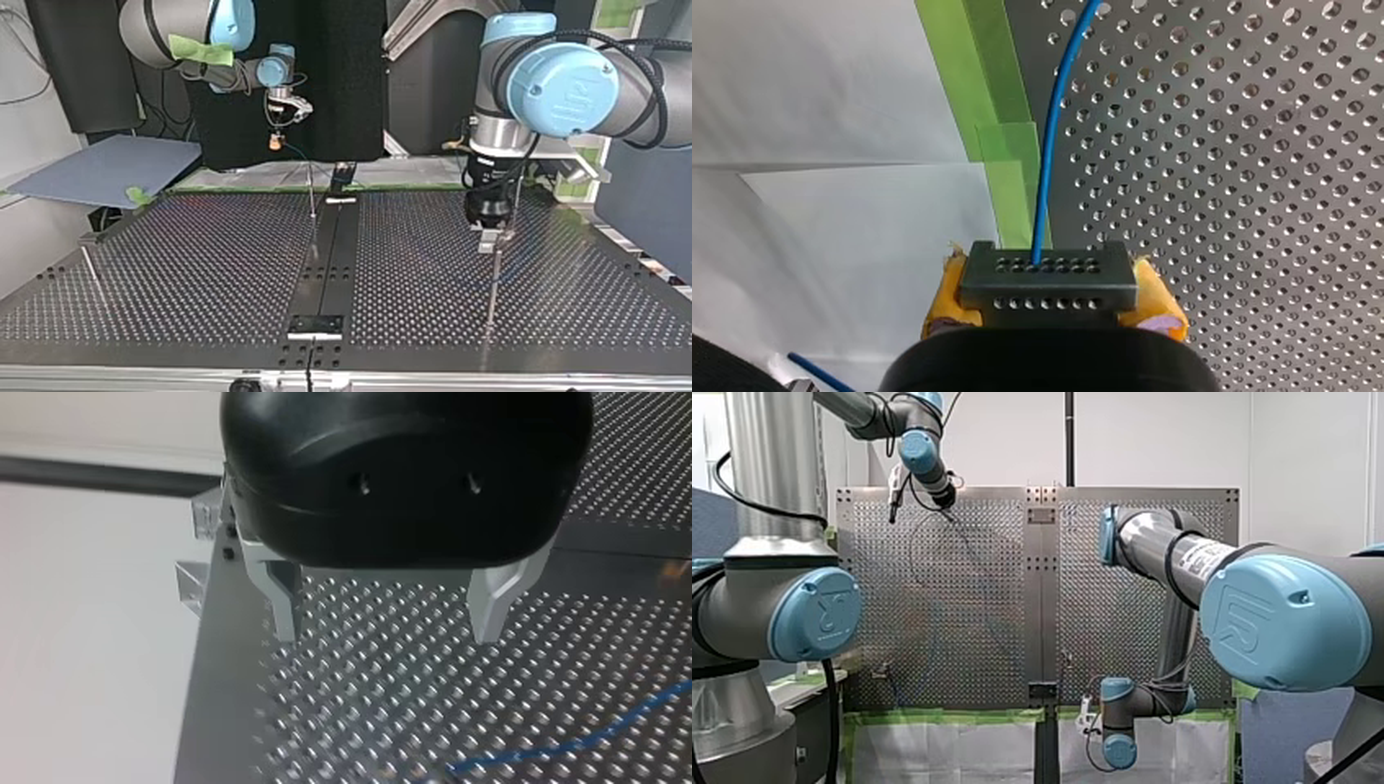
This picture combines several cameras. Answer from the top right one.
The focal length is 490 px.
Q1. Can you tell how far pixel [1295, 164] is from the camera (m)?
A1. roughly 0.321 metres

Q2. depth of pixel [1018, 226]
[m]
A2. roughly 0.373 metres

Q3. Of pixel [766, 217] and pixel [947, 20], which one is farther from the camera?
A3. pixel [766, 217]

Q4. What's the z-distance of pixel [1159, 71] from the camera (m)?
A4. roughly 0.294 metres

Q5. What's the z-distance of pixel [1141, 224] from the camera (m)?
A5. roughly 0.363 metres

